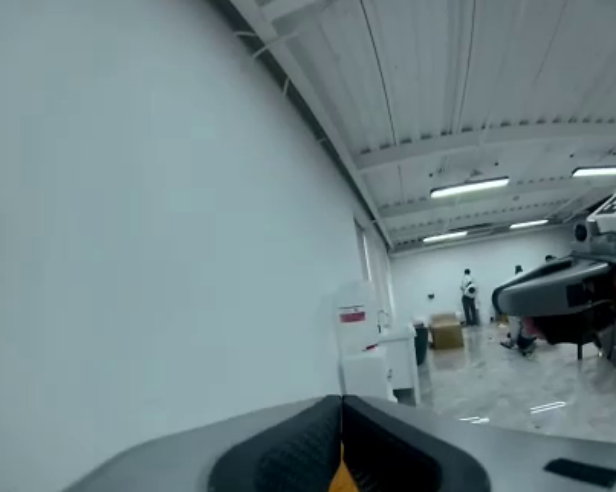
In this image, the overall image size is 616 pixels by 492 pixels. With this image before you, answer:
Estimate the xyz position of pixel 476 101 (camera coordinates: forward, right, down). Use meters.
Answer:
(1.653, 1.456, -1.389)

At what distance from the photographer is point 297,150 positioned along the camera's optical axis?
154.2 centimetres

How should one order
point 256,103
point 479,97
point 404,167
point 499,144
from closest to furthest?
point 256,103
point 479,97
point 499,144
point 404,167

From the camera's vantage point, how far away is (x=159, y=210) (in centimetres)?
55.8

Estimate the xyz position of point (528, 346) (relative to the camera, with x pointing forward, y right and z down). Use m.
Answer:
(2.126, 3.009, 1.279)

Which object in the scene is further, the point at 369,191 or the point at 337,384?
the point at 369,191

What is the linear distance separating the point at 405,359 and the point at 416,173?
2.295m

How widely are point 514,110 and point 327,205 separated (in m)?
2.106

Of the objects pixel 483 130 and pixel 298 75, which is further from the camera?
pixel 483 130

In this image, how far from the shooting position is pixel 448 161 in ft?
8.243

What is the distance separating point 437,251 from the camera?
14.060ft

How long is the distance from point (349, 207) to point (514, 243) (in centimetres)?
390.9

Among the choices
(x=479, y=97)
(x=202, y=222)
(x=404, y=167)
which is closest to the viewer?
(x=202, y=222)

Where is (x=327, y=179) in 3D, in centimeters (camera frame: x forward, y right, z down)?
(208.7, 17.2, -60.6)

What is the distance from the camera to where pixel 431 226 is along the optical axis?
4156 millimetres

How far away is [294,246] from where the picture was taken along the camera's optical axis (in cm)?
121.9

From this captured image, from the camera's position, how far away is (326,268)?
1572mm

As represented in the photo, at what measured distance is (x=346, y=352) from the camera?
1361mm

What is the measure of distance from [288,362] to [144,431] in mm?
624

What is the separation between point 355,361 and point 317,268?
640 millimetres

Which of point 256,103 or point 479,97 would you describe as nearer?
point 256,103

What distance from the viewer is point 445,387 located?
197.3 centimetres

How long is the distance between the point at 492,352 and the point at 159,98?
164.81 inches
